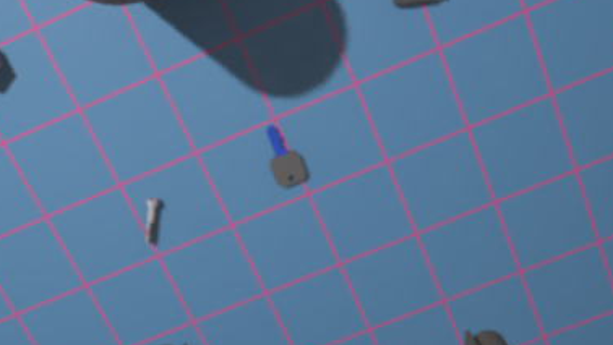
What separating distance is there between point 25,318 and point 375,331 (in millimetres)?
258

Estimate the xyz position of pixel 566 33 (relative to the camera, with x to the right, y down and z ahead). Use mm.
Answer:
(167, -90, 400)

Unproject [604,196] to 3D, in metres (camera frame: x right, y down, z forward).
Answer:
(0.205, 0.017, 0.436)

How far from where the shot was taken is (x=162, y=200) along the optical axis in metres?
0.420

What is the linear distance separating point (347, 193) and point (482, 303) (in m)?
0.132

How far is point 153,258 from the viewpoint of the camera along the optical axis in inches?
17.05

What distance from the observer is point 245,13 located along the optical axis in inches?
15.15

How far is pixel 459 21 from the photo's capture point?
39.4 cm

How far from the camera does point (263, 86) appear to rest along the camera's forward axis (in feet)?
1.312

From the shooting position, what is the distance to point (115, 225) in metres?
0.424

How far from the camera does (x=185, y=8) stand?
38.2 centimetres

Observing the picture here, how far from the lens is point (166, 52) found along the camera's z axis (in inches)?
15.34

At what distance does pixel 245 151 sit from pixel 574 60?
22.3cm

